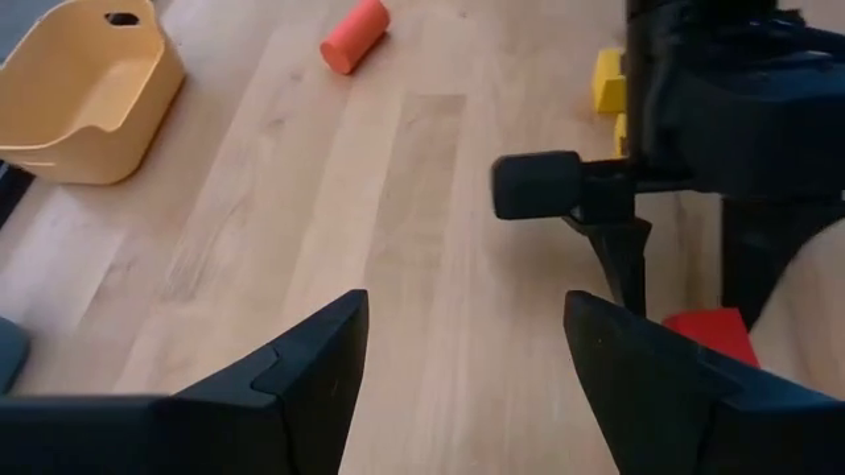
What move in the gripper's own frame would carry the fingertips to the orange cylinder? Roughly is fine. 7 centimetres to the left, 9 centimetres up, 27 centimetres forward
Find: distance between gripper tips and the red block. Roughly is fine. 16 centimetres
